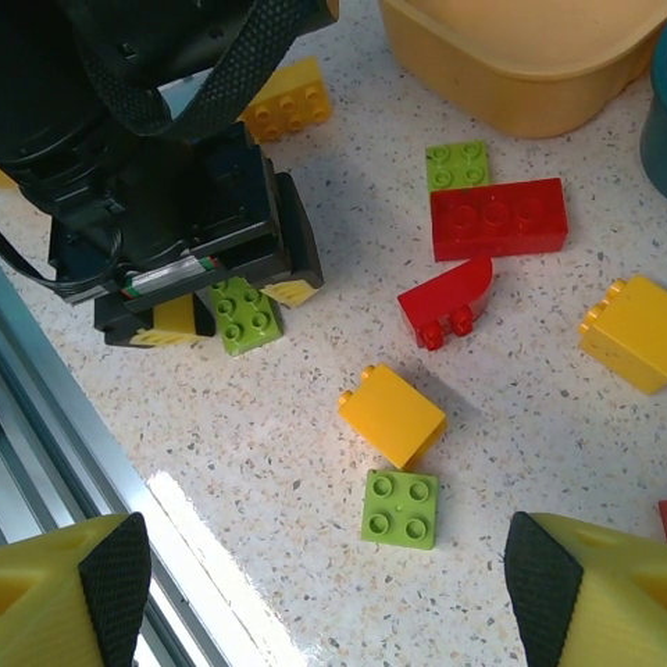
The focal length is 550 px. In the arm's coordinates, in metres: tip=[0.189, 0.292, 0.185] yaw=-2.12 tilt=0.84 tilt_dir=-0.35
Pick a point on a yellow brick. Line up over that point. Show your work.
Yellow brick: pixel (642, 332)
Spot straight below the gripper: (405, 542)
Gap right in the picture ≈ 0.105 m
Gap up in the picture ≈ 0.081 m
Picture right, in the arm's axes = (cos(yaw), sin(yaw)) = (cos(-2.12), sin(-2.12)) = (-0.522, -0.853)
Picture up, in the arm's axes = (-sin(yaw), cos(yaw)) = (0.853, -0.522)
Move = gap right × picture right + gap up × picture up = 0.105 × (-0.522, -0.853) + 0.081 × (0.853, -0.522) = (0.014, -0.132) m
New position = tip + move = (0.189, 0.292) + (0.014, -0.132) = (0.203, 0.160) m
Length of the move = √(0.014² + (-0.132)²) = 0.133 m
Lined up already (within 0.02 m)? 0.133 ≥ 0.02, so no
